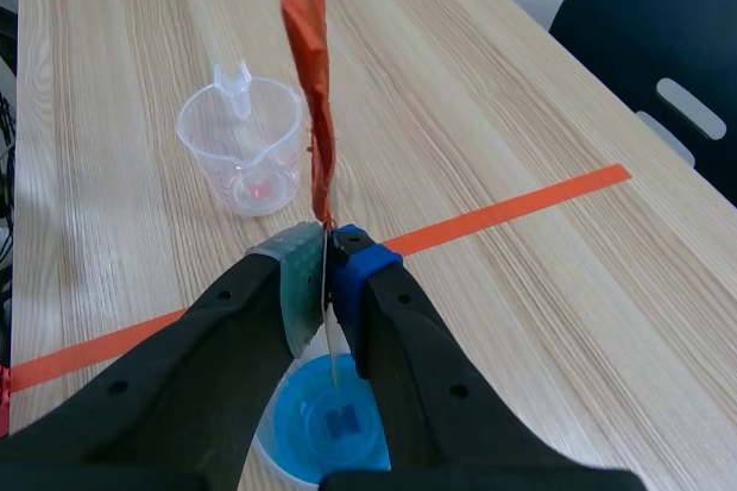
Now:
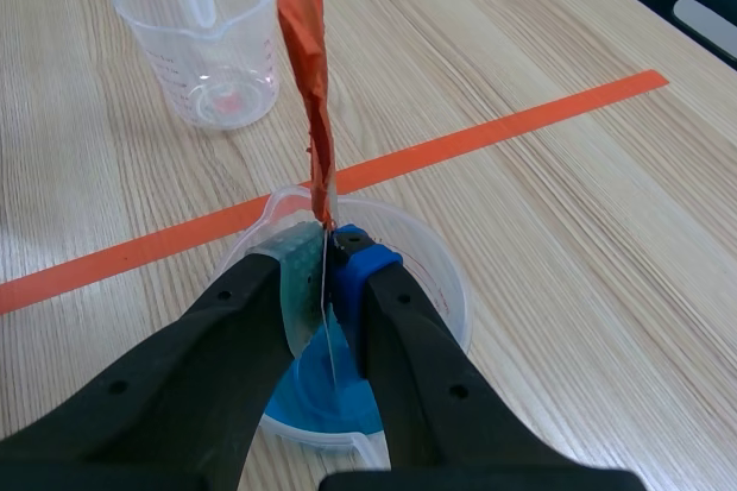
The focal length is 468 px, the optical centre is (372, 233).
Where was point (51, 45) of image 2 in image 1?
[117, 131]
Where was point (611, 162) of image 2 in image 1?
[572, 251]
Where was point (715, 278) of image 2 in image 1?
[645, 358]
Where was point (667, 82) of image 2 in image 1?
[629, 176]
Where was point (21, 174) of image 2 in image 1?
[97, 248]
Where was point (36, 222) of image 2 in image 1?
[109, 290]
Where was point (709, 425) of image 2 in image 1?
hidden
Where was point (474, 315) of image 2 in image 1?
hidden
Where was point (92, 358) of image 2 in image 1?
hidden
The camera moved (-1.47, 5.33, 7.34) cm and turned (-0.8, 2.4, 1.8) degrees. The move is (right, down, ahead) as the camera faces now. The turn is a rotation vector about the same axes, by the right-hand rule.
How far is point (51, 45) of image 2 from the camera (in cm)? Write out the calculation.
In image 1: (117, 131)
Lens distortion: small
Without the rotation = (117, 131) rotated by (0.8, -2.4, -1.8) degrees = (87, 130)
Parallax in y = 130 - 45 = 85 px
Pixels from centre = 130 - 233 = -103 px
Depth = (focal length * move down - pixels from centre * move ahead) / parallax = (468 * 5.33 - (-103) * 7.34) / 85 = (2494.44 - (-756.02)) / 85 = 3250.46 / 85 = 38.2 cm
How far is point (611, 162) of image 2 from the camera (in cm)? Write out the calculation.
In image 1: (572, 251)
Lens distortion: small
Without the rotation = (572, 251) rotated by (0.8, -2.4, -1.8) degrees = (550, 238)
Parallax in y = 238 - 162 = 76 px
Pixels from centre = 238 - 233 = 5 px
Depth = (focal length * move down - pixels from centre * move ahead) / parallax = (468 * 5.33 - 5 * 7.34) / 76 = (2494.44 - 36.7) / 76 = 2457.74 / 76 = 32.3 cm
